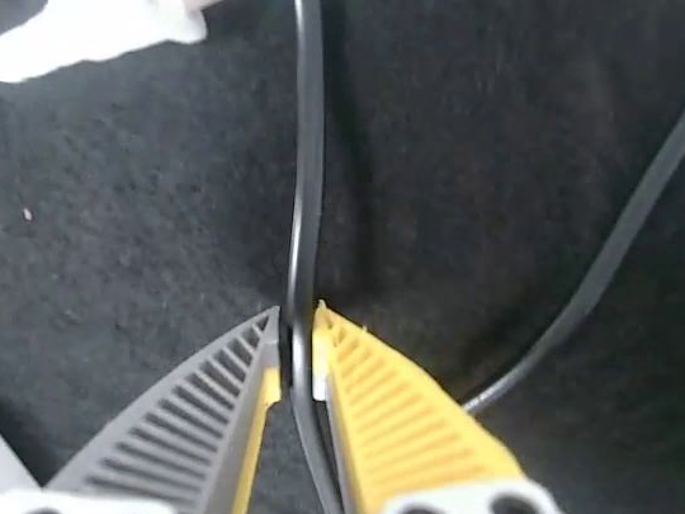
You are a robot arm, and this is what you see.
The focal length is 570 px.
### Camera-to-tabletop at [535, 92] range?
[1] 59mm
[2] 114mm
2

### Distance from camera: which is greater, pixel [117, 114] or pixel [674, 490]?
[1] pixel [117, 114]
[2] pixel [674, 490]
2

### What's the z-distance of pixel [372, 321] from the camera?
[1] 245mm
[2] 133mm
2

### Depth estimate for pixel [114, 373], please.
[1] 219mm
[2] 529mm
[3] 141mm
[4] 340mm
3

### Find the depth of pixel [362, 353].
[1] 113mm
[2] 168mm
1

### How much distance lies between the tabletop at [535, 92] and pixel [372, 321], point to point?
[1] 60mm
[2] 122mm
1

### Tell me the distance from the viewpoint to pixel [482, 443].
[1] 42mm
[2] 204mm
[3] 93mm
3

### Pixel [362, 353] is how far from pixel [117, 114]?
[1] 71mm
[2] 33mm
[3] 153mm
1

